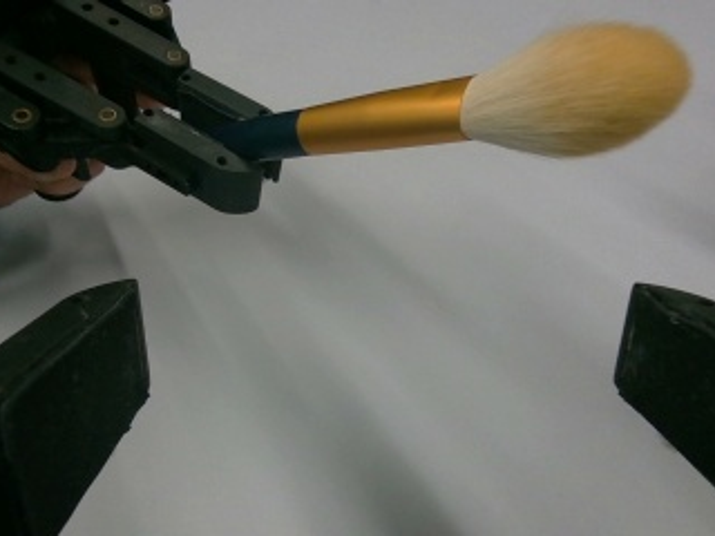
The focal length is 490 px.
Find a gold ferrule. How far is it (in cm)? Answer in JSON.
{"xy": [410, 117], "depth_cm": 10.6}
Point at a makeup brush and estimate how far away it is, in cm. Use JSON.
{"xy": [588, 88], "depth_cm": 8.1}
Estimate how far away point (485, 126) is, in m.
0.096
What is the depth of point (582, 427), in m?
0.162
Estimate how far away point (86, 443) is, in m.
0.071
